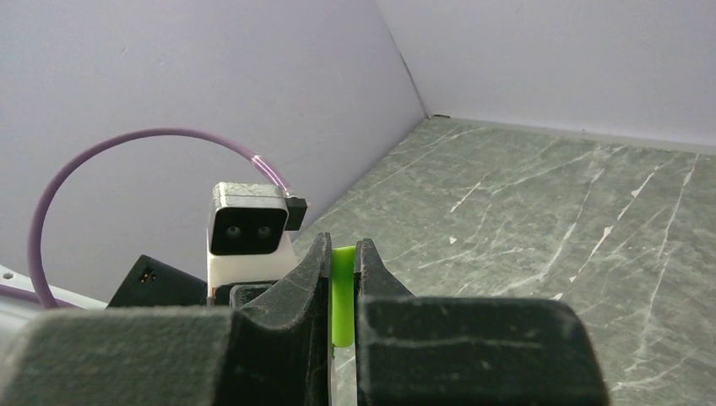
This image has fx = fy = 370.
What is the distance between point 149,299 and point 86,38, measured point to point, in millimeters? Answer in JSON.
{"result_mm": 498}
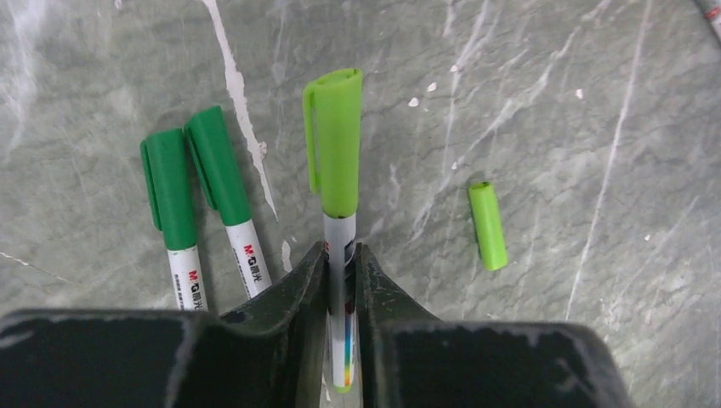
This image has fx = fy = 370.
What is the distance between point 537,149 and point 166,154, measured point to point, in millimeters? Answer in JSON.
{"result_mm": 166}
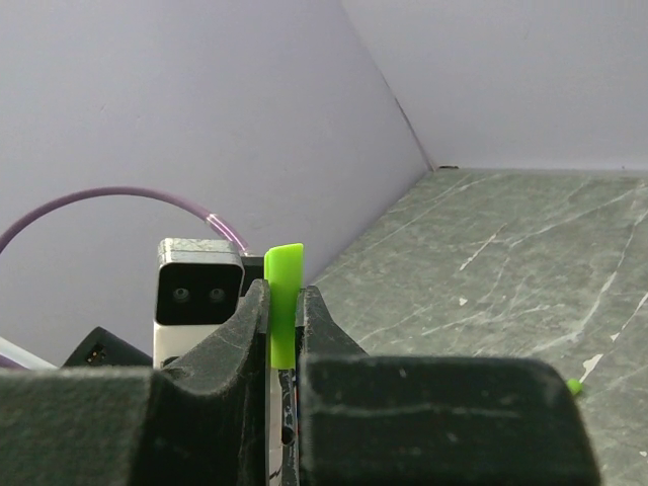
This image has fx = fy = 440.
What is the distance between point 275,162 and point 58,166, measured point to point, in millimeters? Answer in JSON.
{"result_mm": 348}
